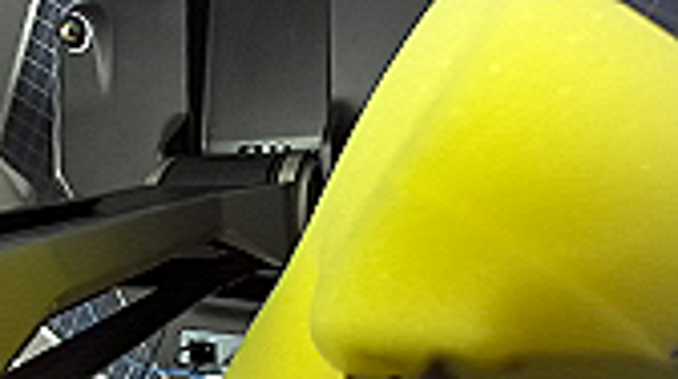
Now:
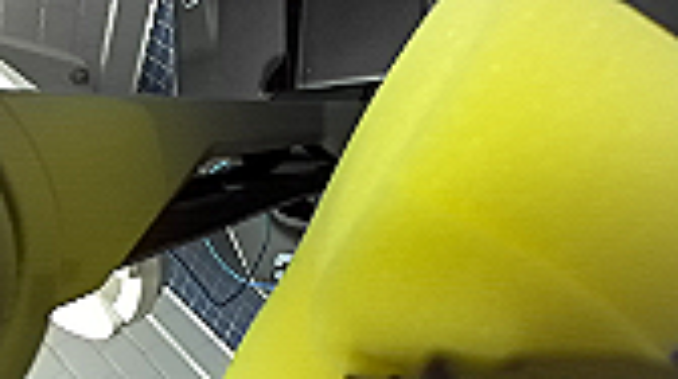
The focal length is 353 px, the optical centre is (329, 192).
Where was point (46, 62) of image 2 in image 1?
out of view
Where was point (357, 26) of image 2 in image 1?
[265, 88]
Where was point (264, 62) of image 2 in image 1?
[163, 123]
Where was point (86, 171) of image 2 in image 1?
out of view
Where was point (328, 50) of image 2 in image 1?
[236, 111]
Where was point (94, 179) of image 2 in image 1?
out of view
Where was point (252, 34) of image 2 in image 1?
[150, 90]
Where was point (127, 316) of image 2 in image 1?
out of view
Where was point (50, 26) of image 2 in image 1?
out of view
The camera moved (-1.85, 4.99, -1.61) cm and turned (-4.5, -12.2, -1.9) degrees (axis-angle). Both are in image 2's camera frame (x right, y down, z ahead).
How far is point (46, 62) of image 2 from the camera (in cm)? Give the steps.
In image 1: out of view, so can't triangulate
Depth ≈ 86.4 cm
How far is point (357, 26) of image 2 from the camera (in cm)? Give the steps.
In image 1: (265, 88)
Lens distortion: small
With the camera's turn undone = (265, 88) rotated by (4.5, 12.2, 1.9) degrees = (344, 58)
Parallax in y = 58 - 26 = 32 px
Pixels from centre = 58 - 192 = -134 px
Depth = (focal length × move down - pixels from centre × move ahead) / parallax = (353 × 4.99 - (-134) × (-1.61)) / 32 = (1761.47 - 215.74) / 32 = 1545.73 / 32 = 48.3 cm
